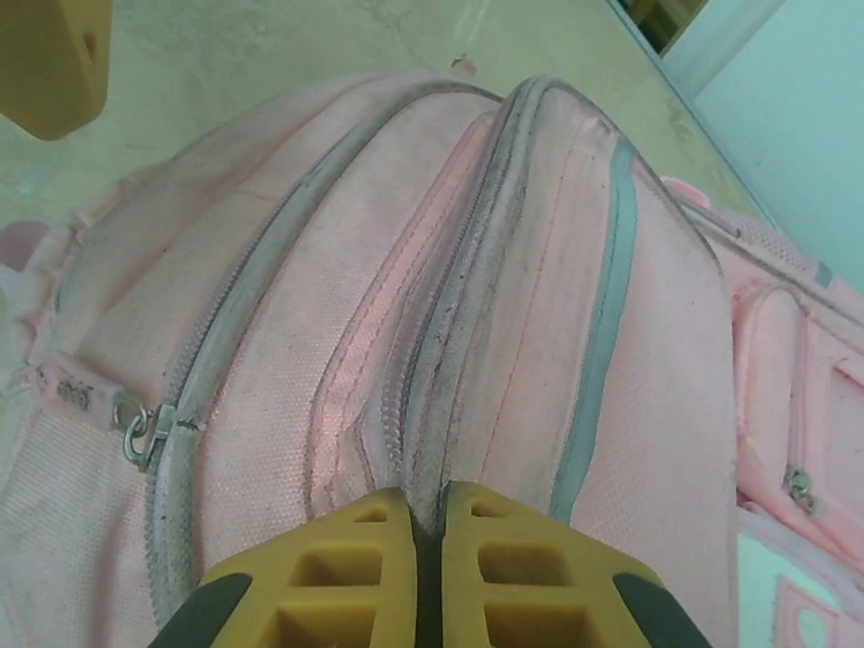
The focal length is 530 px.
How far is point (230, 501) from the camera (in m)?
0.100
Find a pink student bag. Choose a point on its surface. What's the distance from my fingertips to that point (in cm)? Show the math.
Where the fingertips would meet: pixel (432, 512), depth: about 9.4 cm
Pink student bag: pixel (799, 316), depth: about 26.2 cm
Forward = object depth - fingertip depth = 26.2 - 9.4 = 16.8 cm
Right of the fingertips: about 18.4 cm
Down from the fingertips: about -3.6 cm
Total distance = sqrt(forward^2 + right^2 + down^2) = sqrt(16.8^2 + 18.4^2 + (-3.6)^2) = 25.2 cm
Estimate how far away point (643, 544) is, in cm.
14.6
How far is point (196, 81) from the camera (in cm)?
30.4
